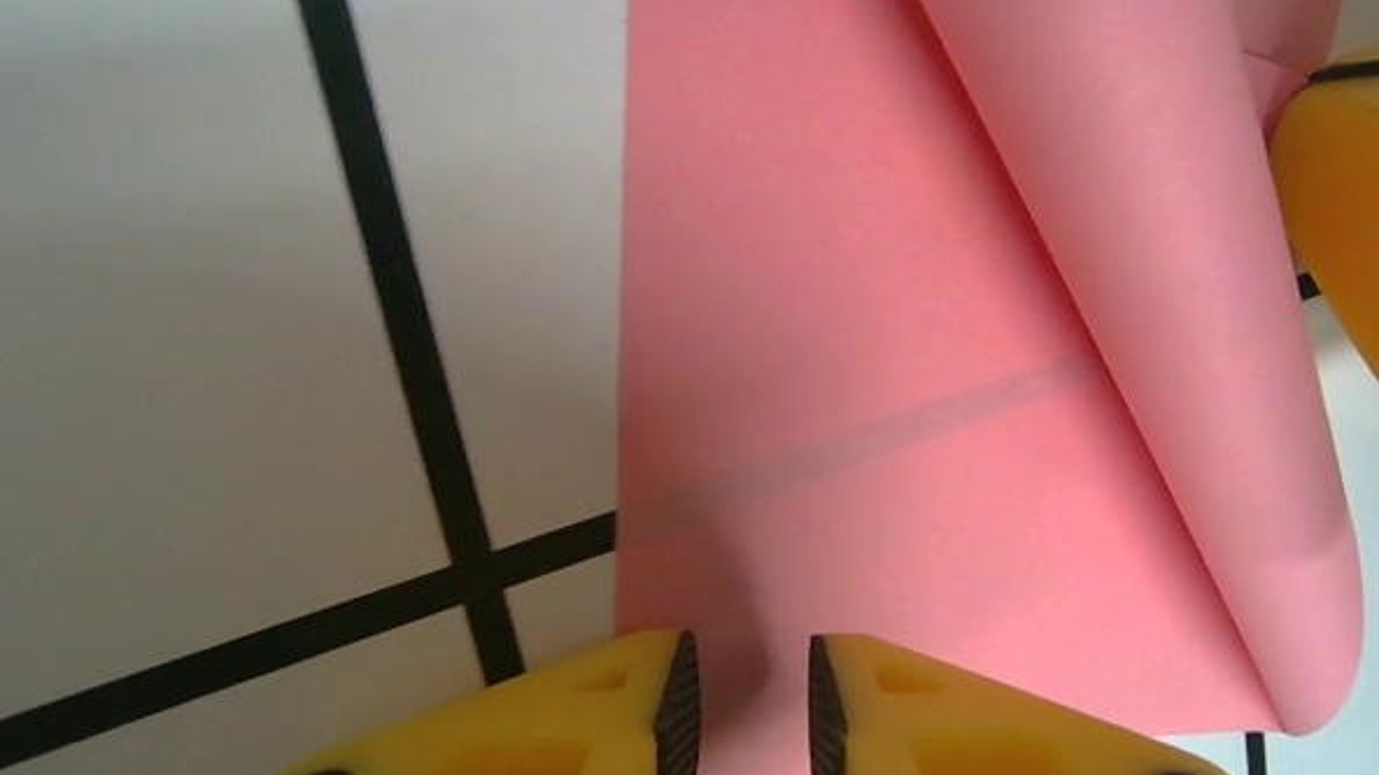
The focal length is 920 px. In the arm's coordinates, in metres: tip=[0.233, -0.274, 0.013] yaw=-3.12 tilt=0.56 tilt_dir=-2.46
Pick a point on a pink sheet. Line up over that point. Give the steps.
Pink sheet: at (970, 396)
Spot straight below the gripper: (738, 657)
Error right in the picture ≈ 0.029 m
Error up in the picture ≈ 0.025 m
Picture right, in the arm's axes = (cos(yaw), sin(yaw)) = (cos(-3.12), sin(-3.12)) = (-1.000, -0.022)
Picture up, in the arm's axes = (-sin(yaw), cos(yaw)) = (0.022, -1.000)
Move = error right · picture right + error up · picture up = 0.029 · (-1.000, -0.022) + 0.025 · (0.022, -1.000) = (-0.028, -0.026) m
New position = tip + move = (0.233, -0.274) + (-0.028, -0.026) = (0.205, -0.300) m
Length of the move = √((-0.028)² + (-0.026)²) = 0.038 m
Lined up before moving (within 0.02 m)? 0.038 ≥ 0.02, so no
